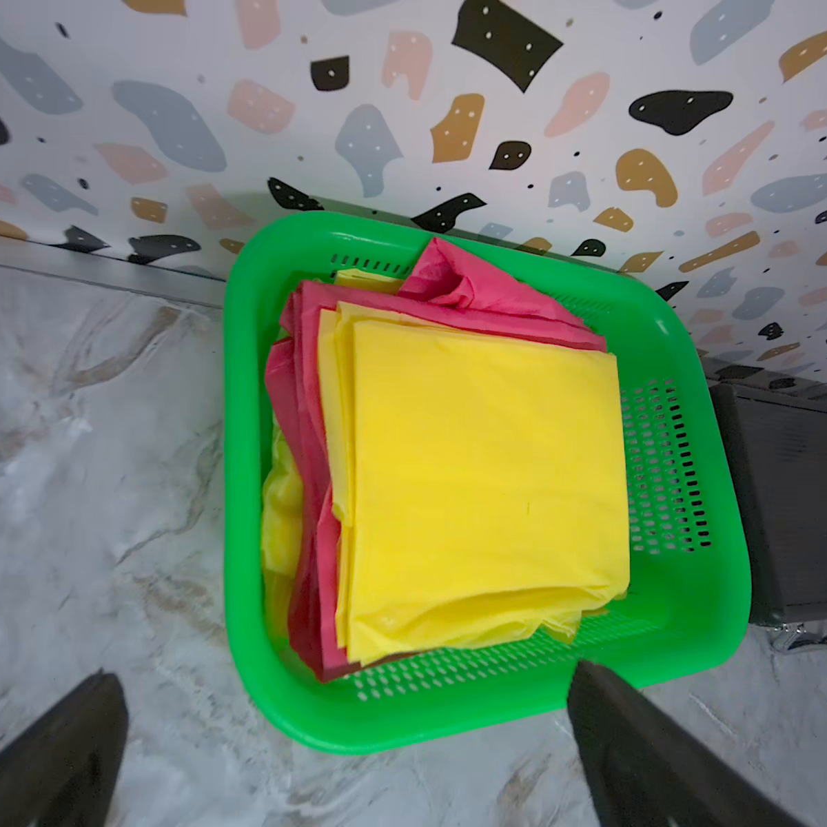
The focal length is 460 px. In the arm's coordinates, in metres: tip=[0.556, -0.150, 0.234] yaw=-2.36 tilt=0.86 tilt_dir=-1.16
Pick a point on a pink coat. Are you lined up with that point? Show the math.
Pink coat: at (481, 294)
Where the gripper would land if lowered straight down: (244, 635)
Gap right in the picture ~ 0.129 m
Gap up in the picture ~ 0.179 m
Picture right, in the arm's axes = (cos(yaw), sin(yaw)) = (cos(-2.36), sin(-2.36)) = (-0.710, -0.704)
Picture up, in the arm's axes = (-sin(yaw), cos(yaw)) = (0.704, -0.710)
Move = gap right * picture right + gap up * picture up = 0.129 * (-0.710, -0.704) + 0.179 * (0.704, -0.710) = (0.034, -0.218) m
Goal = tip + move = (0.556, -0.150) + (0.034, -0.218) = (0.590, -0.368) m
Distance to move = sqrt(0.034**2 + (-0.218)**2) = 0.221 m
Lined up (within 0.02 m)? 0.221 >= 0.02, so no
